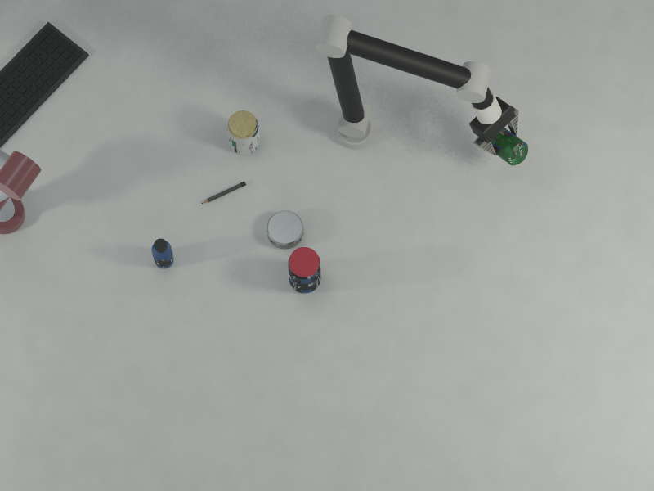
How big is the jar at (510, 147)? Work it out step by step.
Actual size ≈ 8.3 cm
Endpoints: (495, 136), (524, 158)
Apparent size = √((524 − 495)² + (158 − 136)²) = 36 px
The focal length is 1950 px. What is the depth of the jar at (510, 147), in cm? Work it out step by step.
Depth = focal length × actual size / apparent size = 1950 × 8.3 / 36 = 449.6 cm
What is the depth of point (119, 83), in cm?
460.8
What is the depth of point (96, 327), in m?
4.42
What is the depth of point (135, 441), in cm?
433.5
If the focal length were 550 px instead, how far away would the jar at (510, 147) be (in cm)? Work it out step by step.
Depth = focal length × actual size / apparent size = 550 × 8.3 / 36 = 126.8 cm
